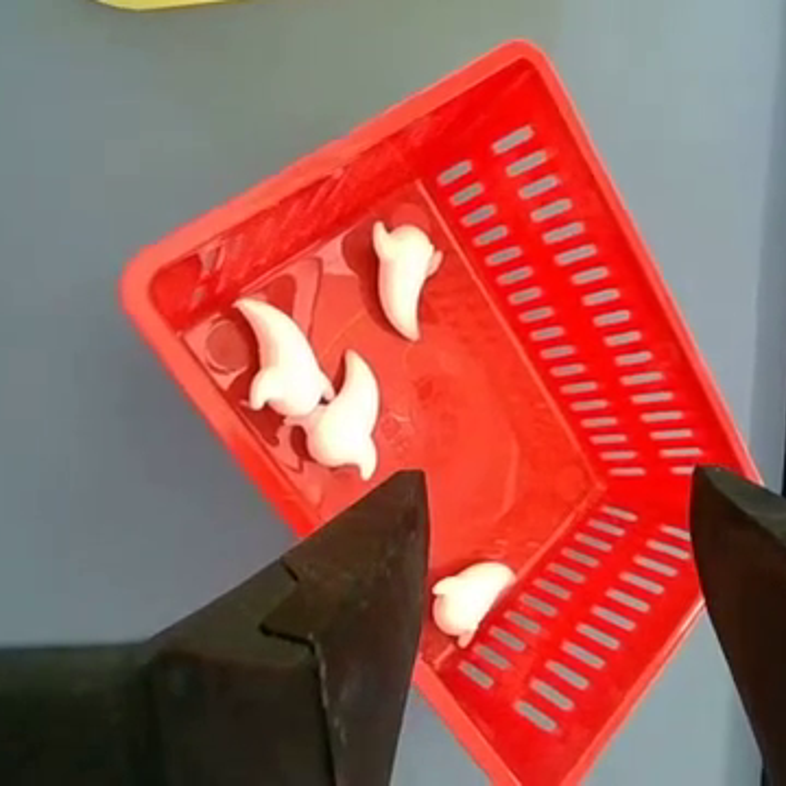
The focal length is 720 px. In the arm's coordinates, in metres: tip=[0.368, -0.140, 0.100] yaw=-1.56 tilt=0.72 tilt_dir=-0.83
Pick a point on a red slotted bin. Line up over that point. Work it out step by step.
Red slotted bin: pixel (468, 415)
Going straight down, the gripper lands at: (324, 491)
Gap right in the picture ≈ 0.045 m
Gap up in the picture ≈ 0.023 m
Picture right, in the arm's axes = (cos(yaw), sin(yaw)) = (cos(-1.56), sin(-1.56)) = (0.011, -1.000)
Picture up, in the arm's axes = (-sin(yaw), cos(yaw)) = (1.000, 0.011)
Move = gap right × picture right + gap up × picture up = 0.045 × (0.011, -1.000) + 0.023 × (1.000, 0.011) = (0.023, -0.045) m
New position = tip + move = (0.368, -0.140) + (0.023, -0.045) = (0.391, -0.185) m
Distance to move = √(0.023² + (-0.045)²) = 0.051 m
Lined up before moving (within 0.02 m)? 0.051 ≥ 0.02, so no
